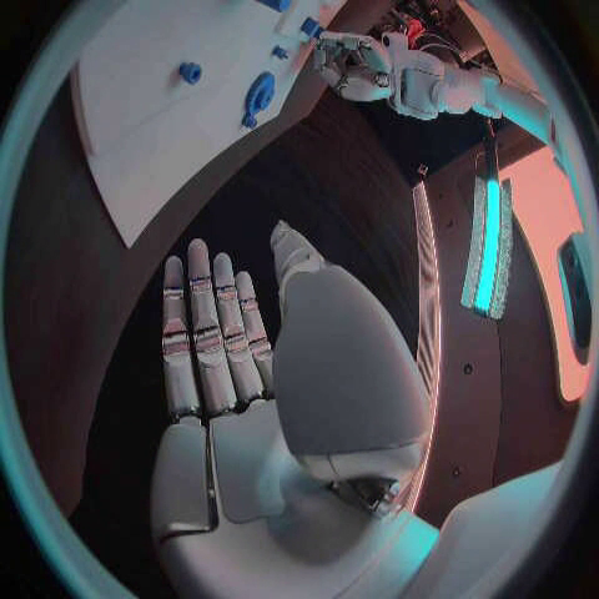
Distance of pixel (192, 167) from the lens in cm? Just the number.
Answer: 18.4
